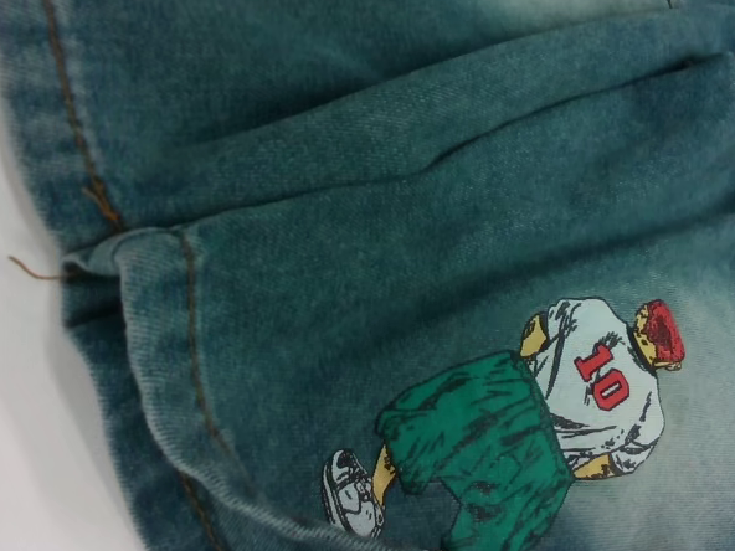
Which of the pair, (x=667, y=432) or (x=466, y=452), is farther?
(x=667, y=432)

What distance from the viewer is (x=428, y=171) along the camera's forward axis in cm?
21.1

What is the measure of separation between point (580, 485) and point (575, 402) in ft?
0.084

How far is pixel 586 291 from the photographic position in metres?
0.257

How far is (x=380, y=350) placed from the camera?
0.655 feet

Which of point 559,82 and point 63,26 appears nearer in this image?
point 63,26

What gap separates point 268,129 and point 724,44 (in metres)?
0.199

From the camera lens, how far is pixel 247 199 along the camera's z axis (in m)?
0.179

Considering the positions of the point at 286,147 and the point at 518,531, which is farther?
the point at 518,531

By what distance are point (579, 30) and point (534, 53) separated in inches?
0.91

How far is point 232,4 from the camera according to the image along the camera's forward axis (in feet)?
0.660

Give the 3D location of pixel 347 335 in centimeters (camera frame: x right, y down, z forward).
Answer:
(-0.5, 1.5, 19.2)

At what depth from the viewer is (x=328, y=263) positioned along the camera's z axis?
0.610ft

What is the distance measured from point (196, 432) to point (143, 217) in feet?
0.162

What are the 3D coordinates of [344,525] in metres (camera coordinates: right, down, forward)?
(-0.006, 0.062, 0.189)

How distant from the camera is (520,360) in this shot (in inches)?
9.14

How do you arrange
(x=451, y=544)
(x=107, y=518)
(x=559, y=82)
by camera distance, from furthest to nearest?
(x=559, y=82) → (x=451, y=544) → (x=107, y=518)

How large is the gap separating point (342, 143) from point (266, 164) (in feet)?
0.075

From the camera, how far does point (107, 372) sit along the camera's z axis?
0.523 ft

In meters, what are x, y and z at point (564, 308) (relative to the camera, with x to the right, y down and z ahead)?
(0.064, 0.011, 0.249)

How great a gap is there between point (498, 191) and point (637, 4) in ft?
0.439

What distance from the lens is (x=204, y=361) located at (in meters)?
0.164

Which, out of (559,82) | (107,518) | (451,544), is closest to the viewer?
(107,518)
